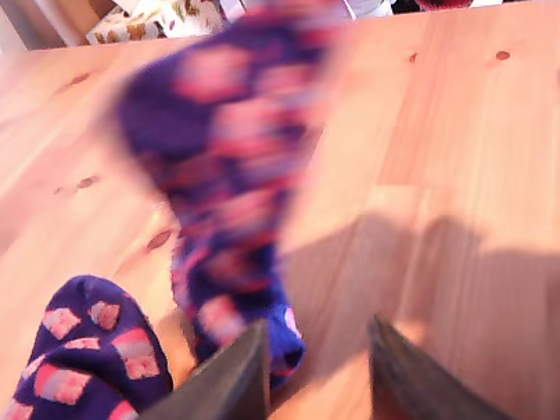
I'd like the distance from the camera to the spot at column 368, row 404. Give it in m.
Close to 0.264 m.

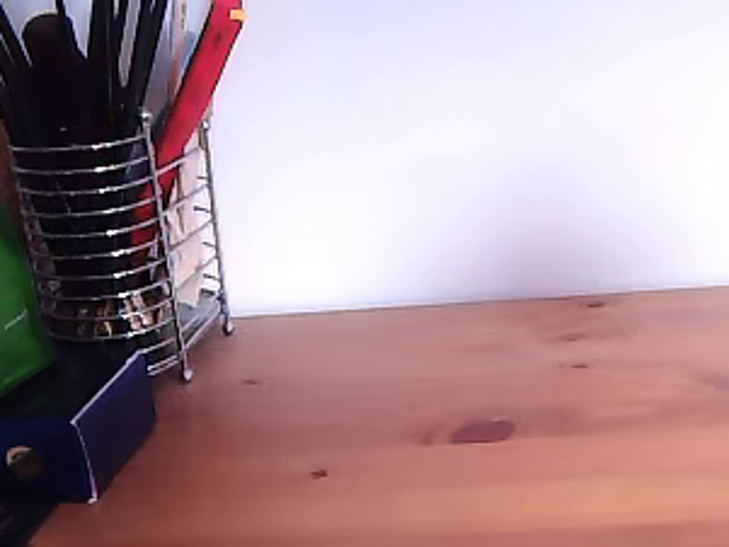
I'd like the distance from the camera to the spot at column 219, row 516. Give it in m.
Close to 0.539 m.

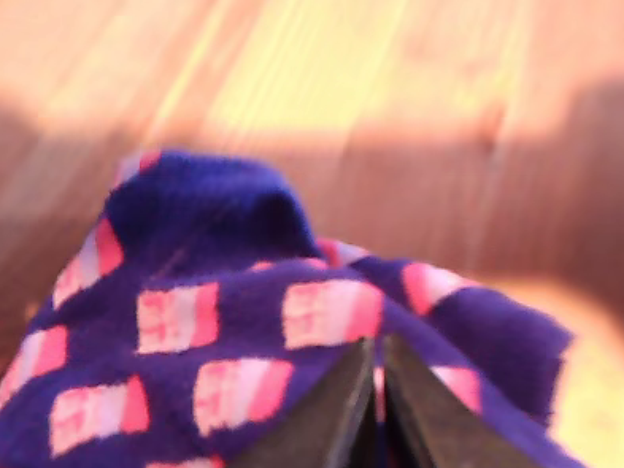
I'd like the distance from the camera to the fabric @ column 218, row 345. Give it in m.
Close to 0.161 m.

